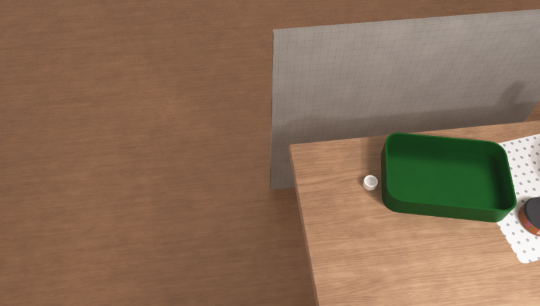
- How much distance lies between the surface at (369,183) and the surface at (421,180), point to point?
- approx. 12.4 cm
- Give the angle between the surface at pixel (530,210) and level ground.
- approx. 2°
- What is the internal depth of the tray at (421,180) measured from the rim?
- approx. 4.9 cm
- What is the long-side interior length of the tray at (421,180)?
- approx. 27.2 cm
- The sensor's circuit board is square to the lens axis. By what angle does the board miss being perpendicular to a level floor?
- approx. 56°
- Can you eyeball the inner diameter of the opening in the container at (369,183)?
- approx. 2.5 cm
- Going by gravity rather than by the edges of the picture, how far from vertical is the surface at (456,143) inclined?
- approx. 0°
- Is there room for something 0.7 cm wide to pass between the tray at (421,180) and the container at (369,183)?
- yes
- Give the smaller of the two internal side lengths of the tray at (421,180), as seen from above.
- approx. 17.8 cm
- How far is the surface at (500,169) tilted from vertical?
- approx. 2°
